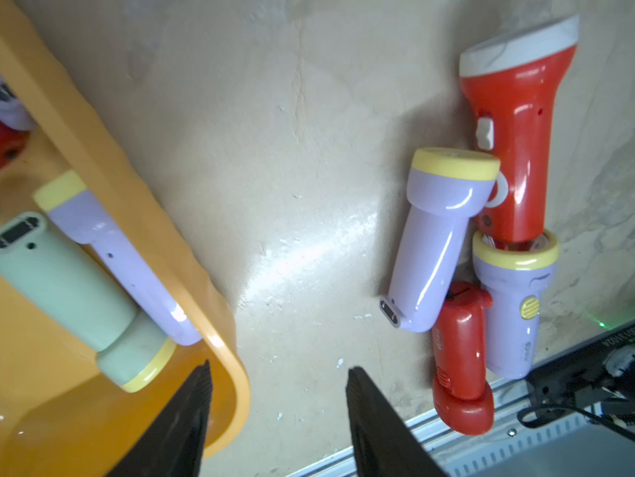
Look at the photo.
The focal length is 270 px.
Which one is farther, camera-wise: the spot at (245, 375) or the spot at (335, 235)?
The spot at (335, 235)

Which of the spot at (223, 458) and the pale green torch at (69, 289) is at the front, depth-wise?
The pale green torch at (69, 289)

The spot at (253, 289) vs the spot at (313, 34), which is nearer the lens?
The spot at (313, 34)

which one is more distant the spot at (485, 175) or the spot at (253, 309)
The spot at (253, 309)

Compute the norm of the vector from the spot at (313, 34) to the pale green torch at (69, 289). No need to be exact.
19 cm

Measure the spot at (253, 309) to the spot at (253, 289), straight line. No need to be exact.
2 cm

